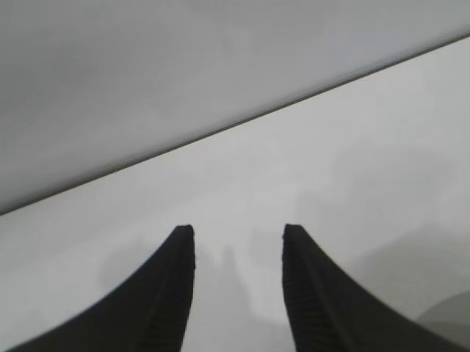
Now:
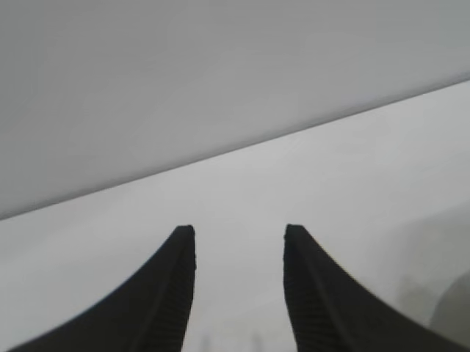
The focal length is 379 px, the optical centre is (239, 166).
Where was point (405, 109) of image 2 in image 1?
[360, 95]
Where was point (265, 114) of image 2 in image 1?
[191, 112]
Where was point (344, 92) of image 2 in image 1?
[291, 78]
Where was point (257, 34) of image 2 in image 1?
[173, 31]
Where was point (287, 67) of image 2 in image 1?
[219, 63]
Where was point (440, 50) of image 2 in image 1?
[409, 22]
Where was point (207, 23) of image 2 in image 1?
[89, 26]
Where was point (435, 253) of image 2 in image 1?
[385, 292]
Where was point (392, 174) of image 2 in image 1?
[343, 188]
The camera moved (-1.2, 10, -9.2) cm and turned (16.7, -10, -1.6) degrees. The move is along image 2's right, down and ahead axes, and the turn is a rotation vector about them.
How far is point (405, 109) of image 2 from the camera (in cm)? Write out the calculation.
Match in image 1: (360, 95)
Lens distortion: small
With the camera's turn undone = (360, 95) rotated by (-16.7, 10, 1.6) degrees = (437, 210)
Shift in y = 210 - 109 = 101 px
Pixels from centre = 210 - 166 = 44 px
Depth = (focal length × move down - pixels from centre × move ahead) / shift = (379 × 10 - 44 × (-9.2)) / 101 = (3790 - (-404.8)) / 101 = 4194.8 / 101 = 41.5 cm
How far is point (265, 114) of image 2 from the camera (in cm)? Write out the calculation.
Match in image 1: (191, 112)
Lens distortion: small
With the camera's turn undone = (191, 112) rotated by (-16.7, 10, 1.6) degrees = (258, 223)
Shift in y = 223 - 114 = 109 px
Pixels from centre = 223 - 166 = 57 px
Depth = (focal length × move down - pixels from centre × move ahead) / shift = (379 × 10 - 57 × (-9.2)) / 109 = (3790 - (-524.4)) / 109 = 4314.4 / 109 = 39.6 cm
